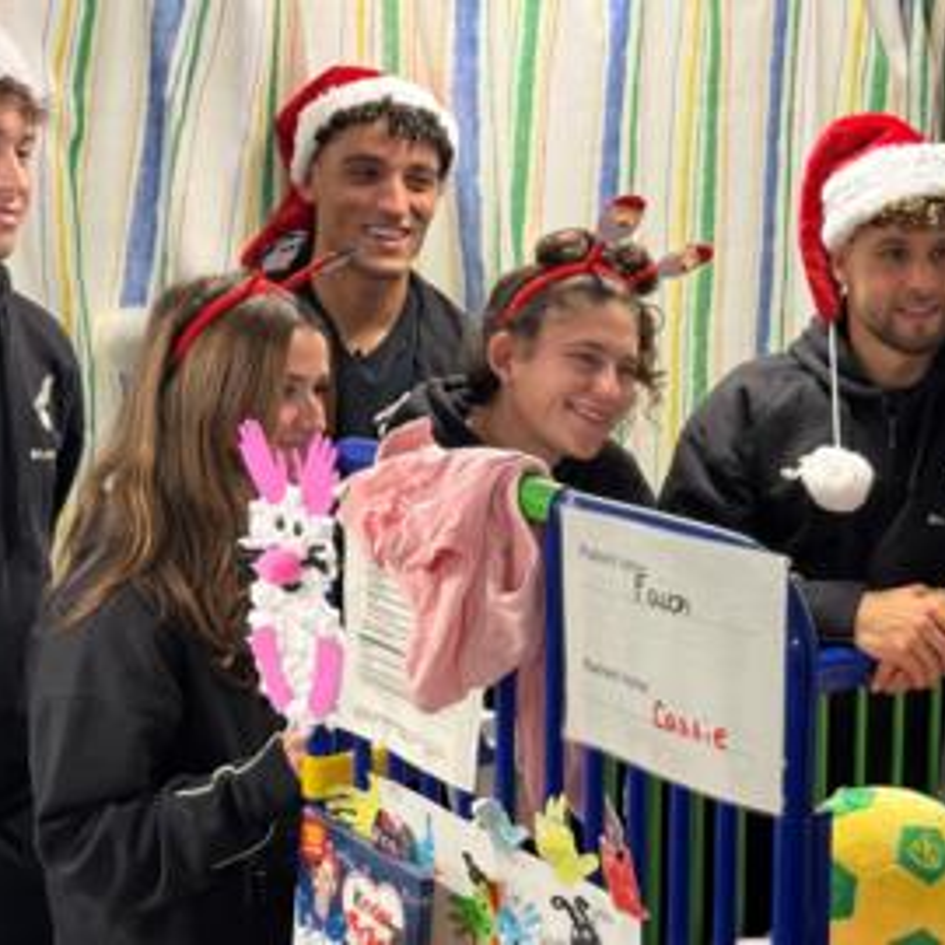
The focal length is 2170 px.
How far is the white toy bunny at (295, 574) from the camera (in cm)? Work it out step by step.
Edge pixels: (288, 451), (299, 729)
Actual size ≈ 25.4 cm
Size in the image = √((299 - 288)² + (729 - 451)²) = 278 px
Distance = focal length × actual size / size in the image = 2170 × 25.4 / 278 = 198.3 cm
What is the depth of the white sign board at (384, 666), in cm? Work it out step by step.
Edge pixels: (352, 540), (471, 793)
Actual size ≈ 25.1 cm
Size in the image = √((471 - 352)² + (793 - 540)²) = 280 px
Distance = focal length × actual size / size in the image = 2170 × 25.1 / 280 = 194.5 cm
